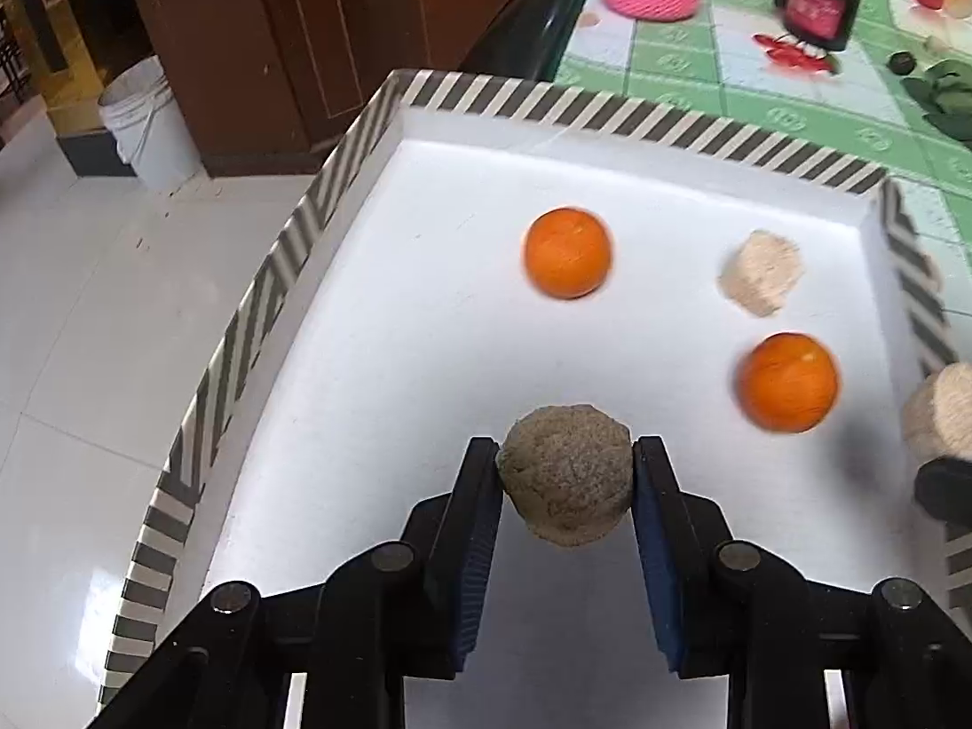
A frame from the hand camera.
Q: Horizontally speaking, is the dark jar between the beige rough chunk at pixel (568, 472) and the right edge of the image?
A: yes
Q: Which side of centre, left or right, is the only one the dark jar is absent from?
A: left
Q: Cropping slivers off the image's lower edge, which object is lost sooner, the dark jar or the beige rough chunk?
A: the beige rough chunk
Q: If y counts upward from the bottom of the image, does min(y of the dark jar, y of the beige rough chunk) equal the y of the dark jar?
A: no
